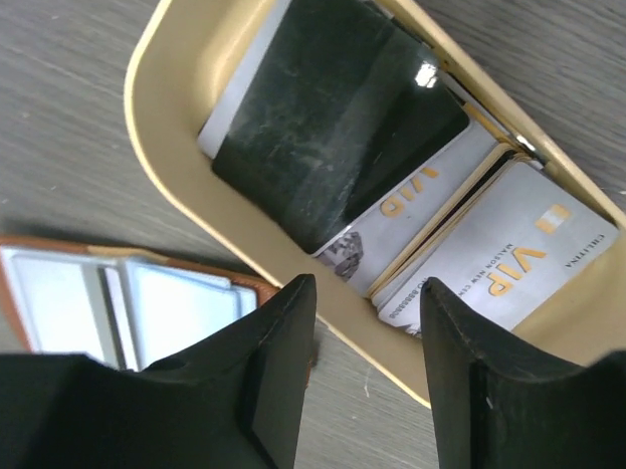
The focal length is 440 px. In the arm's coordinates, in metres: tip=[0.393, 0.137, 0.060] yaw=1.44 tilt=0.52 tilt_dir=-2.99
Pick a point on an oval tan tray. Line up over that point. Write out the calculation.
Oval tan tray: at (599, 317)
Going straight down, the gripper lands at: (377, 251)
Error right in the picture ≈ 0.089 m
Error up in the picture ≈ -0.022 m
Picture right, in the arm's axes = (cos(yaw), sin(yaw)) = (cos(1.44), sin(1.44)) = (0.130, 0.991)
Picture up, in the arm's axes = (-sin(yaw), cos(yaw)) = (-0.991, 0.130)
Move = error right × picture right + error up × picture up = 0.089 × (0.130, 0.991) + (-0.022) × (-0.991, 0.130) = (0.033, 0.085) m
Target = tip + move = (0.393, 0.137) + (0.033, 0.085) = (0.426, 0.222) m
Length of the move = √(0.033² + 0.085²) = 0.091 m
Lined up already (within 0.02 m)? 0.091 ≥ 0.02, so no
